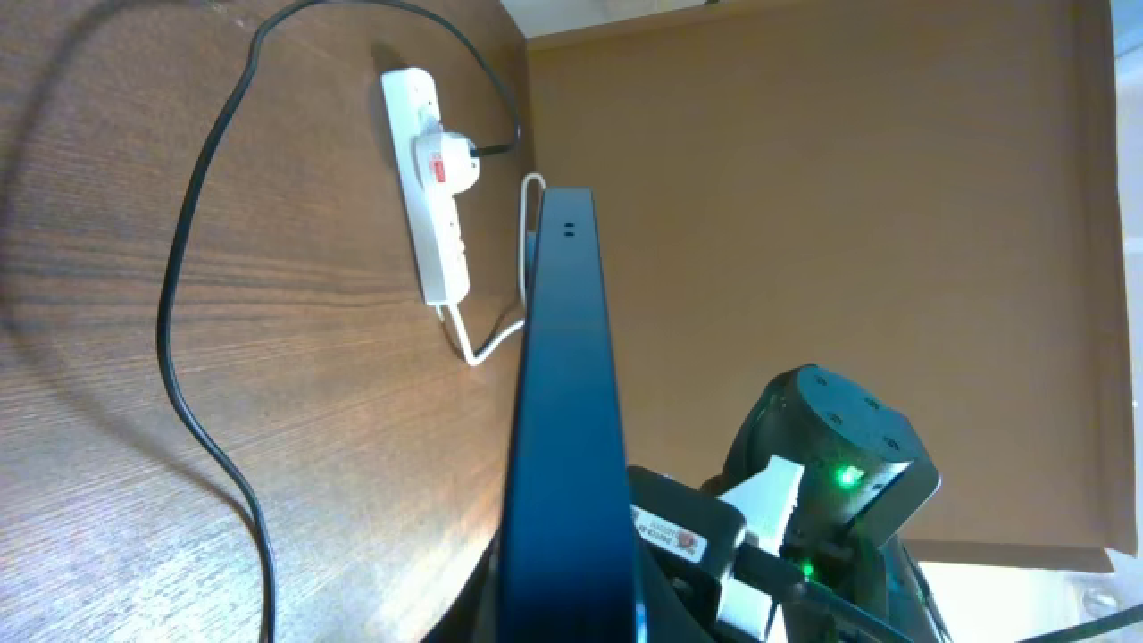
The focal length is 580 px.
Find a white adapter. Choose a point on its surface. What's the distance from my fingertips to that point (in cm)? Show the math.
Where the fingertips would meet: at (566, 527), depth: about 9.5 cm
White adapter: at (438, 167), depth: about 47.9 cm
Ahead = object depth - fingertip depth = 47.9 - 9.5 = 38.4 cm
Right of the fingertips: about -11.0 cm
Down from the fingertips: about -16.2 cm
Total distance = sqrt(ahead^2 + right^2 + down^2) = sqrt(38.4^2 + (-11.0)^2 + (-16.2)^2) = 43.1 cm
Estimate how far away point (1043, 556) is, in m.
0.814
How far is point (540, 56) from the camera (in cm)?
94.1
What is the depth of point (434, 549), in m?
0.522
